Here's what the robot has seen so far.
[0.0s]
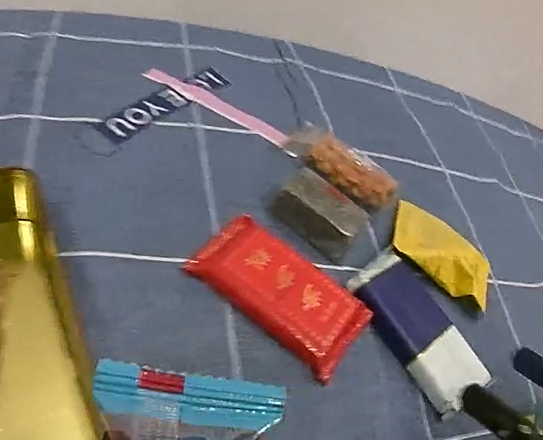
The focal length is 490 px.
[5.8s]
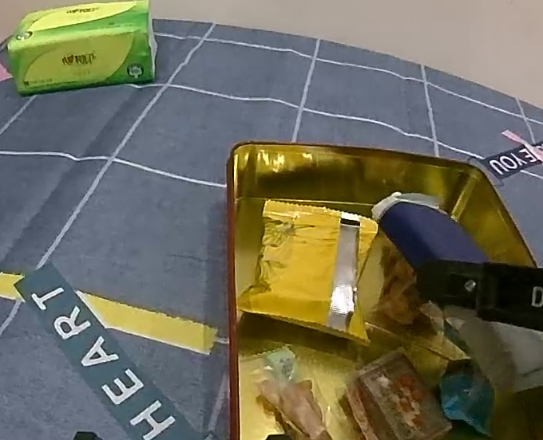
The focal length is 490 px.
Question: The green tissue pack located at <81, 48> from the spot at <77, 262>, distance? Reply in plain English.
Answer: Around 23.2cm, point to point.

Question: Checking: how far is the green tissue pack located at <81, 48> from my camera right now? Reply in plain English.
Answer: The depth is 40.5cm.

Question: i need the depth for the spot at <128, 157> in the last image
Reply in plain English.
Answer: Roughly 35.5cm.

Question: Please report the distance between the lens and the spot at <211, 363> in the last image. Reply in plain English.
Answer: It's 24.1cm away.

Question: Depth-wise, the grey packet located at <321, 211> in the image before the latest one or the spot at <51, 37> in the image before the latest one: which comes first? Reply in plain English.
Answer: The grey packet located at <321, 211> in the image before the latest one, by the look of it.

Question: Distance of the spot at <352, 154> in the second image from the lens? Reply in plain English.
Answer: 31.2cm or so.

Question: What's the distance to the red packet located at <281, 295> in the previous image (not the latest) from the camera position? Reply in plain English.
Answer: Its depth is about 28.7cm.

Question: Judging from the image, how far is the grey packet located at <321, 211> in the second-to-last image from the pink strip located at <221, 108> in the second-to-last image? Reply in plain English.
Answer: Best guess: 13.7cm.

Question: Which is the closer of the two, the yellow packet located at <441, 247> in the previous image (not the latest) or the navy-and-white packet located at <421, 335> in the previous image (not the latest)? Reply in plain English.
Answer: The navy-and-white packet sits closer.

